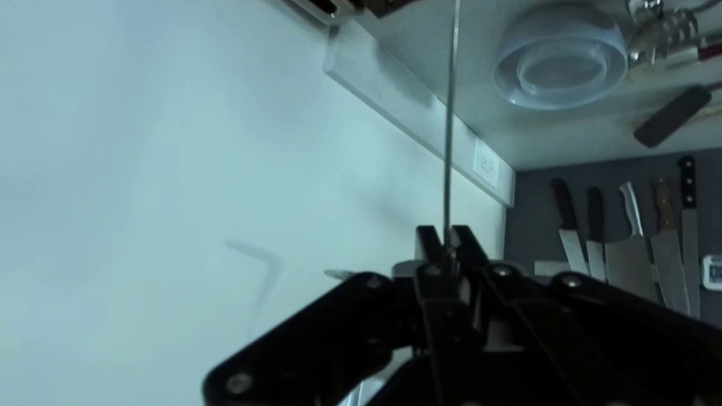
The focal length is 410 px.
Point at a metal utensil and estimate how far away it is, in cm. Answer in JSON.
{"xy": [628, 257], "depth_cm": 83.7}
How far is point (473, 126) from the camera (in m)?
0.858
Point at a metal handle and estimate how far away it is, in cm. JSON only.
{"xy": [628, 189], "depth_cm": 86.9}
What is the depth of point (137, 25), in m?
0.423
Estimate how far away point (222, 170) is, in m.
0.485
